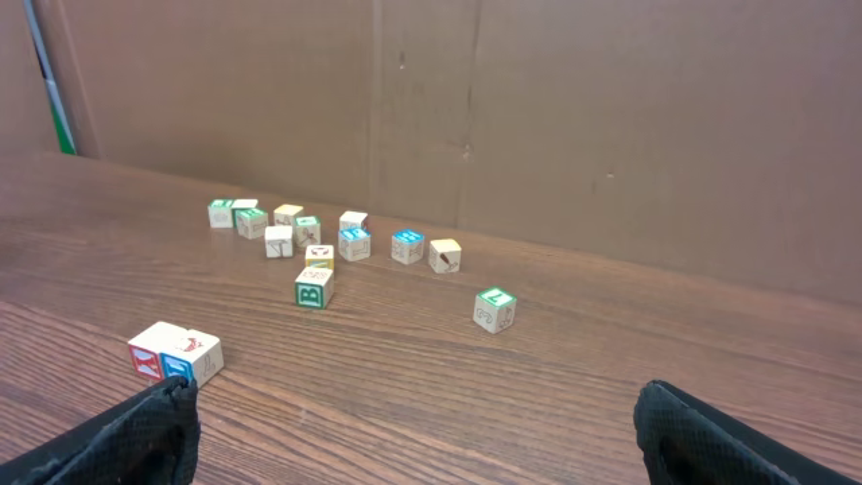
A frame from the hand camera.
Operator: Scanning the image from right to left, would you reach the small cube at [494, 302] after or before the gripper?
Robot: before
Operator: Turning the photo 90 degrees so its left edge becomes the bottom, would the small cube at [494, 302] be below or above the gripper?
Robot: above
